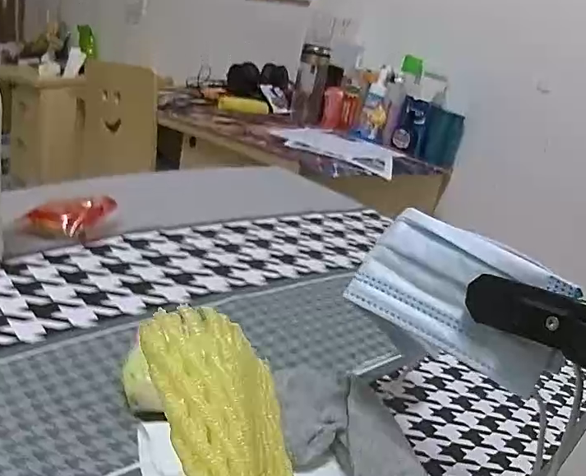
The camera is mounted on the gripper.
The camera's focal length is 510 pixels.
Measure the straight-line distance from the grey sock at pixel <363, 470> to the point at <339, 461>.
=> Roughly 23 mm in a straight line.
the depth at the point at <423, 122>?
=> 1253 mm from the camera.
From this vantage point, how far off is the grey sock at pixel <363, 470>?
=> Approximately 203 mm.
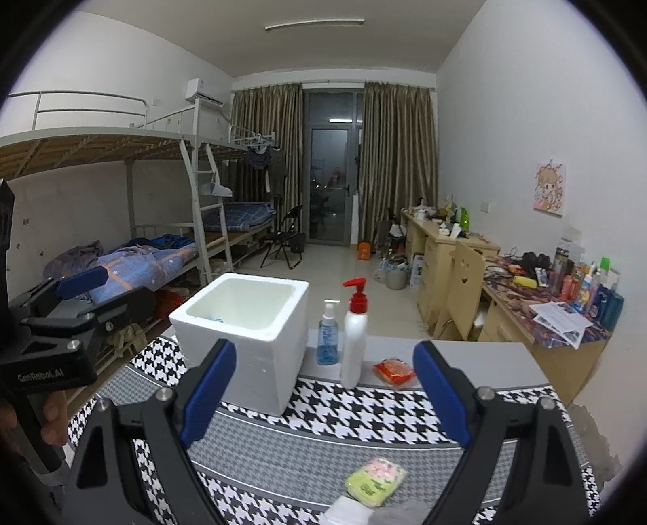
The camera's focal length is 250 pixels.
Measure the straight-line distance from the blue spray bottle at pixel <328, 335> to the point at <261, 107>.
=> Roughly 4216 mm in a straight line.
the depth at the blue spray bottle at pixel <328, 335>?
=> 449 mm from the camera.
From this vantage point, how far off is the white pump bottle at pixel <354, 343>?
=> Approximately 373 mm.
